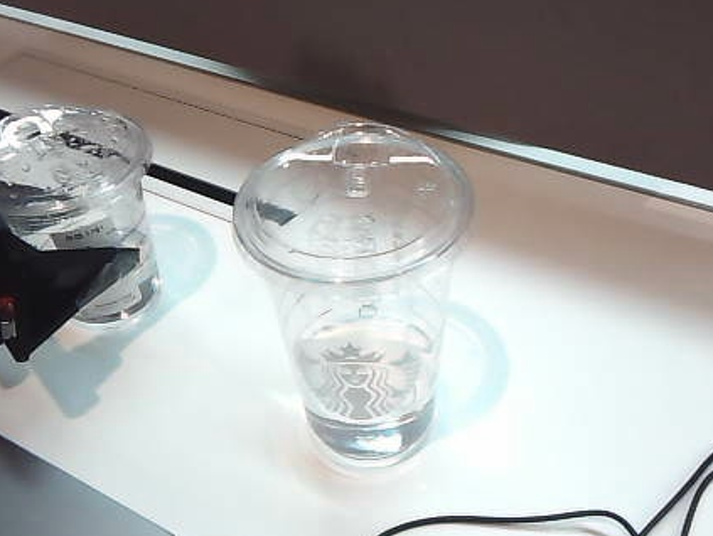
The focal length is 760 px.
The range from the camera to the point at (81, 361) is 44.4 cm.
The camera depth at the cup located at (58, 166) is 40.4 cm.
In this image, the depth of the point at (503, 130) is roughly 54.3 cm.
The distance between the lens and the point at (233, 71) is 68.2 cm.
